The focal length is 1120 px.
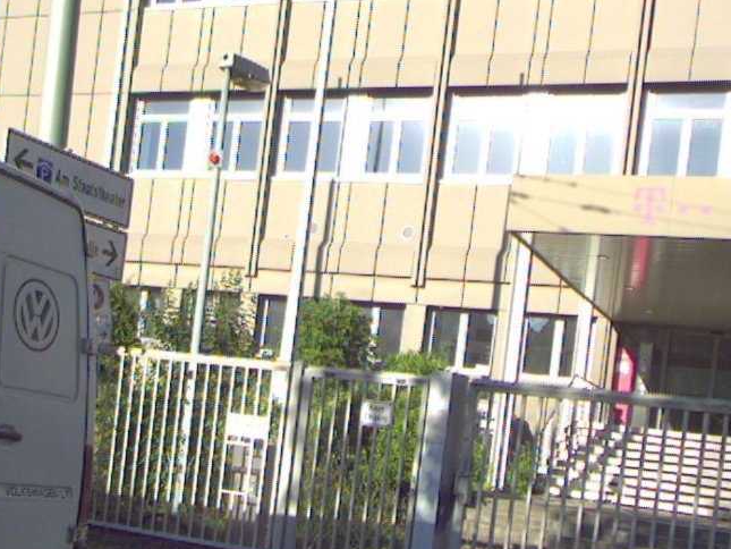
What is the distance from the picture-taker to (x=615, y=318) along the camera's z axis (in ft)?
86.1

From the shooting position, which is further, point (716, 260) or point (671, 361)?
point (671, 361)

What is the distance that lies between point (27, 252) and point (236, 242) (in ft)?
82.4

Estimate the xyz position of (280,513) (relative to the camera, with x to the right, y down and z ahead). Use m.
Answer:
(-0.80, 2.15, 10.32)

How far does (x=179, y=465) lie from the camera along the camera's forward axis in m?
11.3

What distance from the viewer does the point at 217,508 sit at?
11.8 m

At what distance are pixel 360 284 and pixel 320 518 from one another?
17.3 m

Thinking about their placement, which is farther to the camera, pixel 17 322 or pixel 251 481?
pixel 251 481

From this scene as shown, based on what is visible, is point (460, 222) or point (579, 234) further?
point (460, 222)

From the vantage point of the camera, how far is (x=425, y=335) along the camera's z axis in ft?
92.8

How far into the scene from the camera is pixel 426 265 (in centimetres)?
2831

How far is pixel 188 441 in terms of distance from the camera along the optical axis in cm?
1093

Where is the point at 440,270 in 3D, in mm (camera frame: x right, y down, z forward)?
(1791, -42, 28172)

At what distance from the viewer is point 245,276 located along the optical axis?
1181 inches

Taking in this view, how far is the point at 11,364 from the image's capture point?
17.2ft

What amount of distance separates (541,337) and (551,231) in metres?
15.1

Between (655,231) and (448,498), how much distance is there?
8.23 metres

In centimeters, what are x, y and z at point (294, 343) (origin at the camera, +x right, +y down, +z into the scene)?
(-140, 127, 2136)

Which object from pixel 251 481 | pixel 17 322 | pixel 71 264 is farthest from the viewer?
pixel 251 481

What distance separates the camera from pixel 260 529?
10553mm

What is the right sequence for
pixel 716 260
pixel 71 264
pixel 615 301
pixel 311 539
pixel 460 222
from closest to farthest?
pixel 71 264, pixel 311 539, pixel 716 260, pixel 615 301, pixel 460 222

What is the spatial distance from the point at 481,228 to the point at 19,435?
23.4 meters

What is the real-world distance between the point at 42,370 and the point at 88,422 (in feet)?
1.46
